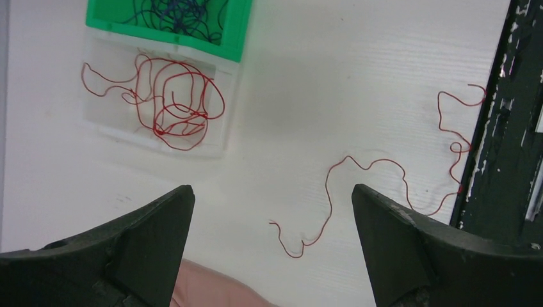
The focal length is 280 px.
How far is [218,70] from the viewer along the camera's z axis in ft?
1.077

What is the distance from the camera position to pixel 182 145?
0.397 meters

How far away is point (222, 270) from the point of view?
40.4cm

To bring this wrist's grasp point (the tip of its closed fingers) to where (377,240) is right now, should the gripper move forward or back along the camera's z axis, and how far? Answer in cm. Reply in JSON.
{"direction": "back", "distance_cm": 3.6}

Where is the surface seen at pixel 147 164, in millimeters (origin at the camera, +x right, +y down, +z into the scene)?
(-193, 16, 414)

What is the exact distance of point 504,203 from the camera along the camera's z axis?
1.026ft

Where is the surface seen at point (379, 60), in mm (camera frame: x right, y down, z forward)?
(124, -113, 330)

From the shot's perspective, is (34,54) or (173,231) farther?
(34,54)

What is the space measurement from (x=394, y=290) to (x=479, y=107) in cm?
30.4

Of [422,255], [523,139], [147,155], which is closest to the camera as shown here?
[422,255]

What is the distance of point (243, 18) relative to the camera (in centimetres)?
32.9

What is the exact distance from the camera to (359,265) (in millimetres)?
359

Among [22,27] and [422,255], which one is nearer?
[422,255]

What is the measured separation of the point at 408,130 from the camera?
1.084 ft

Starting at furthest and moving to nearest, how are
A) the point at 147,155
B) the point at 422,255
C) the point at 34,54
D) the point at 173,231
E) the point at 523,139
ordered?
1. the point at 34,54
2. the point at 147,155
3. the point at 523,139
4. the point at 173,231
5. the point at 422,255

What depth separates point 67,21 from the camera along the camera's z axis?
422 millimetres

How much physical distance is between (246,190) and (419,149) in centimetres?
22.6

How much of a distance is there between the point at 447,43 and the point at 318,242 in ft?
0.941

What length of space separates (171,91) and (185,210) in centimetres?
30.0

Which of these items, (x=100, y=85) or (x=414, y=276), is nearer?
(x=414, y=276)

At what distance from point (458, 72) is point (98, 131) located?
0.501m

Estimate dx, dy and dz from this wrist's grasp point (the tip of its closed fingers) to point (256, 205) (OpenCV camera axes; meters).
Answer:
(-0.025, 0.052, 0.233)

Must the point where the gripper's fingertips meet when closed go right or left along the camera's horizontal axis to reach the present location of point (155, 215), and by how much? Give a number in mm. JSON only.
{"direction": "left", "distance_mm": 42}

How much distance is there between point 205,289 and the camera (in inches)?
15.30

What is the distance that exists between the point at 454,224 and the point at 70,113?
57.3 cm

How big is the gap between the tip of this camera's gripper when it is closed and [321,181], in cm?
21.9

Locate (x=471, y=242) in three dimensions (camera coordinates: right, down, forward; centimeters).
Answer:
(5.2, 2.3, 7.3)
